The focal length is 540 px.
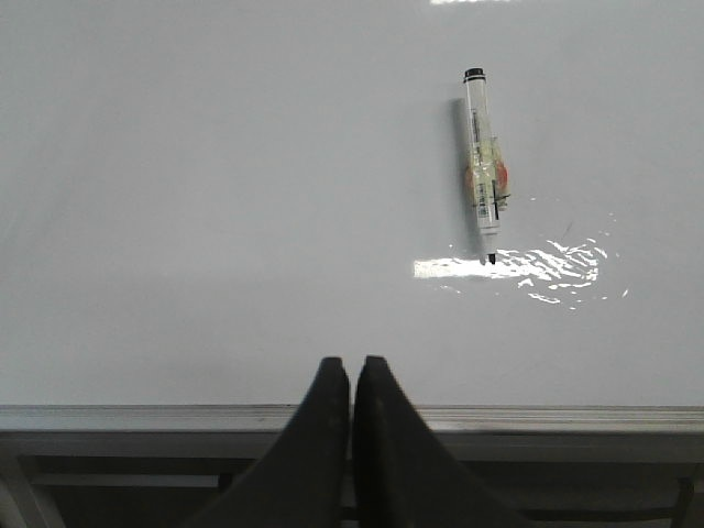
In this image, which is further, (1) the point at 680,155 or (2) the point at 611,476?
(2) the point at 611,476

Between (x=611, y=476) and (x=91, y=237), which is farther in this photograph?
(x=611, y=476)

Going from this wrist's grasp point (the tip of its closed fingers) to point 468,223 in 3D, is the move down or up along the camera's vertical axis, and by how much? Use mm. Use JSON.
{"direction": "up", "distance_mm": 46}

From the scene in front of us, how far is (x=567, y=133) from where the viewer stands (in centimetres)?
39.7

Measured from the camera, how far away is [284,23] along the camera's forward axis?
0.414m

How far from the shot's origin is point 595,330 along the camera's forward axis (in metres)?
0.386

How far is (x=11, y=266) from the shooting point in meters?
0.408

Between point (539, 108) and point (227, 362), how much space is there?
11.57 inches

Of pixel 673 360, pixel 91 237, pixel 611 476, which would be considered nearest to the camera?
pixel 673 360

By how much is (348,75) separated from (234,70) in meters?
0.086

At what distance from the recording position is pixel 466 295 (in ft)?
1.283

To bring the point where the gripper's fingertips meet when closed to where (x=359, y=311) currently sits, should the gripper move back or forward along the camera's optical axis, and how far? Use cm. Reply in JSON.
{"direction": "forward", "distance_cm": 27.8}

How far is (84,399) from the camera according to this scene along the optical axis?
1.306 ft

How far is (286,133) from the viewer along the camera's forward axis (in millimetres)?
407

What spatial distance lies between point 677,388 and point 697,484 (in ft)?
0.476

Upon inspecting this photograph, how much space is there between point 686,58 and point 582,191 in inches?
4.86

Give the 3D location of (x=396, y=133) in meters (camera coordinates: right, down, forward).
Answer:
(0.033, -0.080, 0.403)

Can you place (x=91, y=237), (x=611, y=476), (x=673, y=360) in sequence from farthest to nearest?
(x=611, y=476) → (x=91, y=237) → (x=673, y=360)

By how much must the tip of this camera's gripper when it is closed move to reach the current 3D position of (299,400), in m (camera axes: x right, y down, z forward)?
(-0.038, 0.082, 0.275)

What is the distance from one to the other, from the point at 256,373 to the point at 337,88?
0.718ft

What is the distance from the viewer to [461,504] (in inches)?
2.57

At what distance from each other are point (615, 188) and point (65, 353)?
16.41 inches

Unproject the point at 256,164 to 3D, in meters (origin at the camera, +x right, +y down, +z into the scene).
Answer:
(-0.072, -0.058, 0.406)

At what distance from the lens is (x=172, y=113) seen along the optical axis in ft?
1.352

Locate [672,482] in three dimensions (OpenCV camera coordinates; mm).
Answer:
(267, 201, 457)

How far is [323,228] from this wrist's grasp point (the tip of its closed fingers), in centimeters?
28.8

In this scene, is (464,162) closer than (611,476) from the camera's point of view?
Yes
